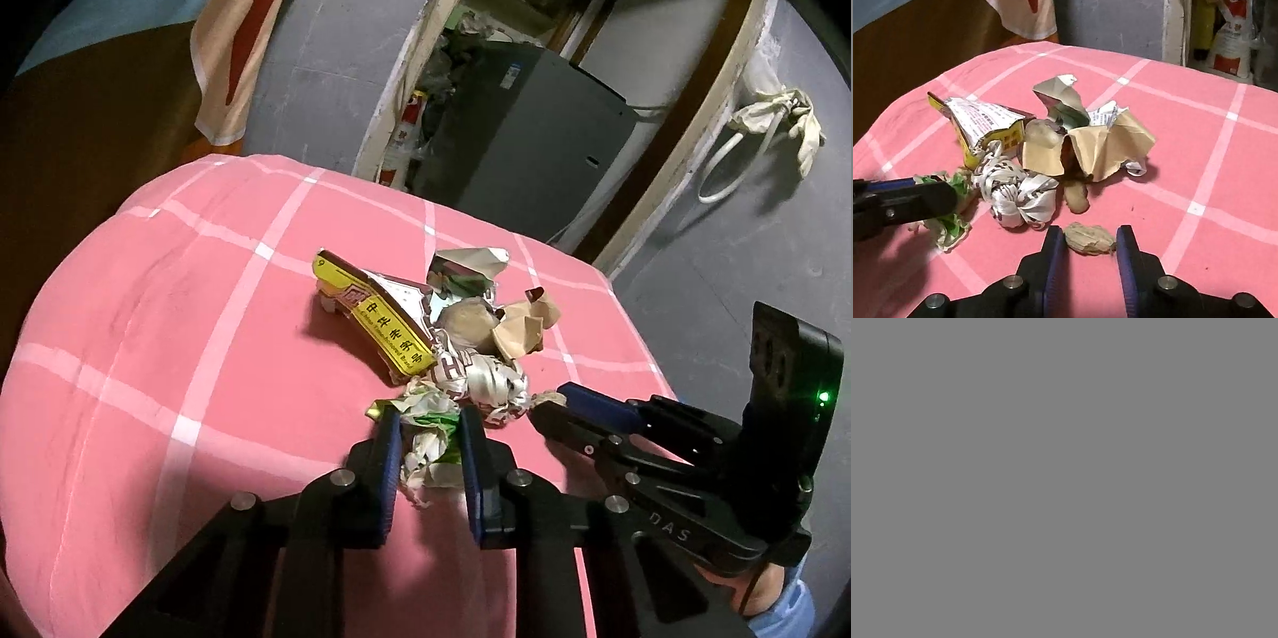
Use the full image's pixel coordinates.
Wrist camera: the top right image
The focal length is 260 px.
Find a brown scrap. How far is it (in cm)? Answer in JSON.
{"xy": [1089, 238], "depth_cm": 11.7}
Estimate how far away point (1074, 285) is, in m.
0.109
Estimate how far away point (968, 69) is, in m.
0.258
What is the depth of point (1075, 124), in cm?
16.0
